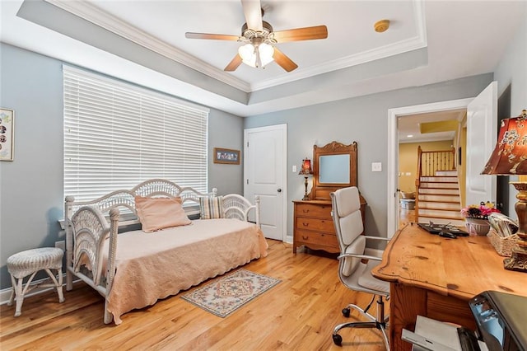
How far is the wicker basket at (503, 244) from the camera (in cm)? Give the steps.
Opposite edges: (487, 236), (516, 242)
True size ~ 14.9 cm
Size in pixels = sqrt((516 - 487)**2 + (242 - 236)**2) = 30 px
Focal length ~ 250 px
Depth = focal length * true size / size in pixels = 250 * 14.9 / 30 = 124.2 cm
